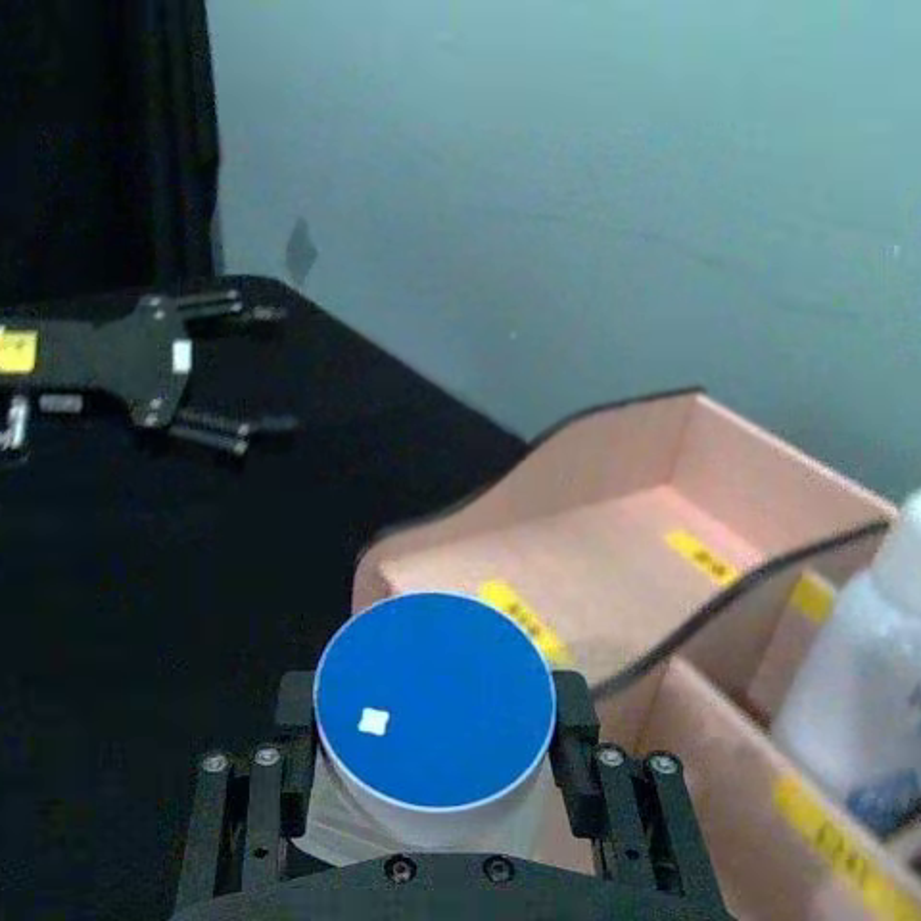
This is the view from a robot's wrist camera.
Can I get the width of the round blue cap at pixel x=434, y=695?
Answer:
Something like 46 mm.
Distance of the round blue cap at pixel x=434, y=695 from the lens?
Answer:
I'd say 146 mm.
